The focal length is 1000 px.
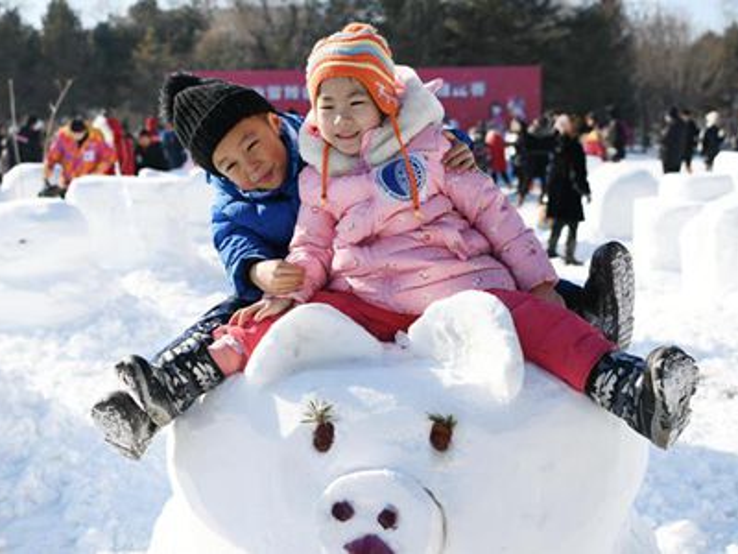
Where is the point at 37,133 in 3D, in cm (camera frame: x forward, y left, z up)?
(1629, 544, 235)

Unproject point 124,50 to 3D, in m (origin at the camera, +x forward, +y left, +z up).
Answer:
(44.67, 10.99, 10.16)

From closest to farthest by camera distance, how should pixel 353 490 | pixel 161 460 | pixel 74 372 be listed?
pixel 353 490
pixel 161 460
pixel 74 372

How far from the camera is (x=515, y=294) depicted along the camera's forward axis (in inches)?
95.3

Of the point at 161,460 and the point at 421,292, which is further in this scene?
the point at 161,460

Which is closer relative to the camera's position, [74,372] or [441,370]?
[441,370]

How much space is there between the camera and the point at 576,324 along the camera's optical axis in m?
2.32

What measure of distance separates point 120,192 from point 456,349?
832cm

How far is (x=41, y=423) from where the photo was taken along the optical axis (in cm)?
549

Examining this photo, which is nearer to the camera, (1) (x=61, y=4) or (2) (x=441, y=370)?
(2) (x=441, y=370)

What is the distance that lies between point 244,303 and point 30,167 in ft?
34.4

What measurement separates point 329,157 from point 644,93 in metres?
40.8

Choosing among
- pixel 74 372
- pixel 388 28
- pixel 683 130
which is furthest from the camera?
pixel 388 28

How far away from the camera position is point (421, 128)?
2584 millimetres

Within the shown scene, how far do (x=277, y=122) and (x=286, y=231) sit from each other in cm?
32

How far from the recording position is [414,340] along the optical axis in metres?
2.34

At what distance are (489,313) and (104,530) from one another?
9.10ft

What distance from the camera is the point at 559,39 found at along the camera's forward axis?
123 ft

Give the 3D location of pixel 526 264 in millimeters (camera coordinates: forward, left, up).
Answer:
(2625, -413, 31)

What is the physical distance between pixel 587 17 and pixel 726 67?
27.0 ft

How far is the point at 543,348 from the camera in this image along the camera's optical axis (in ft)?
7.59

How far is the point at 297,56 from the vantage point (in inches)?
1564

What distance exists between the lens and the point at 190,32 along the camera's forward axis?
152 feet
